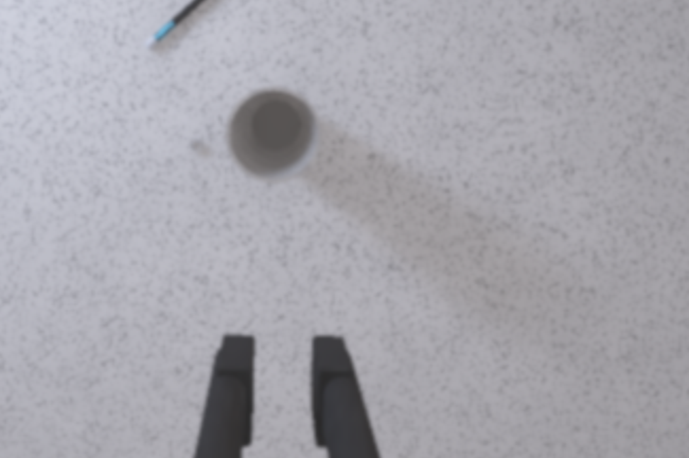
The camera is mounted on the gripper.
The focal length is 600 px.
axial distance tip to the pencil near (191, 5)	38.6 cm
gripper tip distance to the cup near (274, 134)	38.8 cm
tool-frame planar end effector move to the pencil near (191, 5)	left 6.7 cm, up 12.0 cm
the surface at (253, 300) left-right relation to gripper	left
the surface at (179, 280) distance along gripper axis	39.6 cm
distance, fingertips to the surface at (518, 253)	45.0 cm
